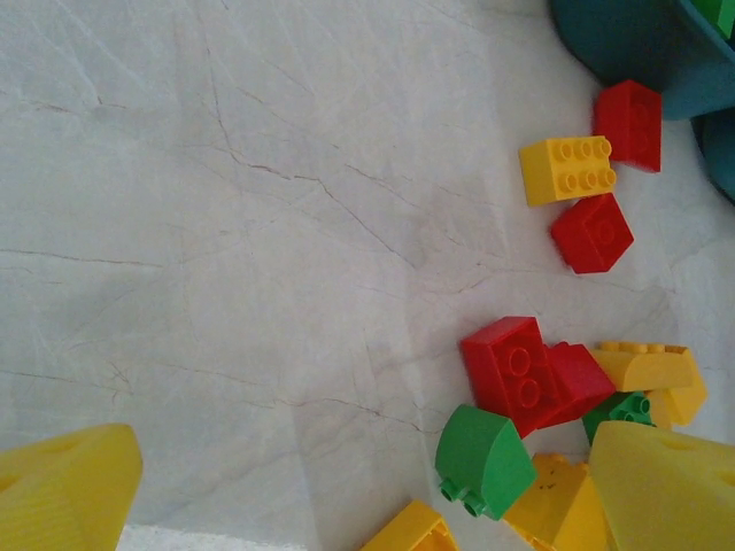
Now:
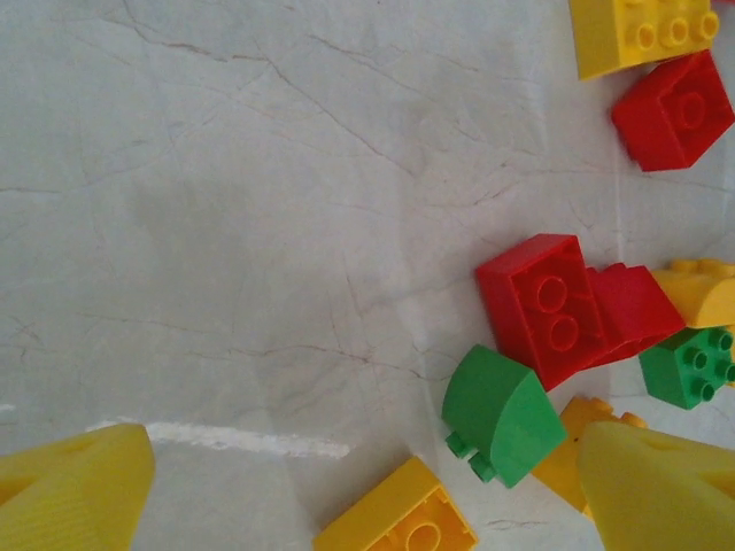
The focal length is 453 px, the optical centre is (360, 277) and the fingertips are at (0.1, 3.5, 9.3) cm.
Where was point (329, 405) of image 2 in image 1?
[348, 452]
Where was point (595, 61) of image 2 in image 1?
[538, 195]
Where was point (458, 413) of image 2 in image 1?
[449, 462]
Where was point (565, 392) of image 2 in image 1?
[531, 444]
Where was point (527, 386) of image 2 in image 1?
[507, 432]
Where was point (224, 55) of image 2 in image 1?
[289, 175]
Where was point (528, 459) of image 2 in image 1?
[509, 496]
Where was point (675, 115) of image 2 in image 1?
[595, 235]
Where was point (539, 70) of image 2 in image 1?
[501, 198]
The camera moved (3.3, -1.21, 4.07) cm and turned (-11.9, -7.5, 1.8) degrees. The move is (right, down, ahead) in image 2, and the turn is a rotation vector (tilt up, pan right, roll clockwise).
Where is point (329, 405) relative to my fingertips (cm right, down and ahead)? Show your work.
Match in image 1: (348, 452)
Lens distortion: small
With the camera's turn undone = (348, 452) rotated by (11.9, 7.5, -1.8) degrees = (411, 350)
Parallax in x = 411 - 329 = 82 px
Pixels from centre = 411 - 360 = 51 px
Depth = (focal length × move right - pixels from centre × move ahead) / parallax = (453 × 3.3 - 51 × 4.07) / 82 = (1494.9 - 207.57) / 82 = 1287.33 / 82 = 15.7 cm
Right of the camera = (x - centre x) × depth / focal length = (329 - 360) × 15.7 / 453 = -1.1 cm
Down from the camera = (y - centre y) × depth / focal length = (405 - 277) × 15.7 / 453 = 4.4 cm
Offset = (right, down, depth) - fingertips = (-1.1, 4.4, 15.7) - (0.1, 3.5, 9.3) = (-1.2, 0.9, 6.4) cm
Would closing now pinch that exact spot? no
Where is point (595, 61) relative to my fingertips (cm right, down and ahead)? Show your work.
Match in image 1: (538, 195)
Lens distortion: small
With the camera's turn undone = (538, 195) rotated by (11.9, 7.5, -1.8) degrees = (621, 76)
Parallax in x = 621 - 595 = 26 px
Pixels from centre = 621 - 360 = 261 px
Depth = (focal length × move right - pixels from centre × move ahead) / parallax = (453 × 3.3 - 261 × 4.07) / 26 = (1494.9 - 1062.27) / 26 = 432.63 / 26 = 16.6 cm
Right of the camera ≈ 8.8 cm
Down from the camera ≈ -8.0 cm
Offset = (right, down, depth) - fingertips = (8.8, -8.0, 16.6) - (0.1, 3.5, 9.3) = (8.7, -11.5, 7.3) cm
Would closing now pinch that exact spot? no
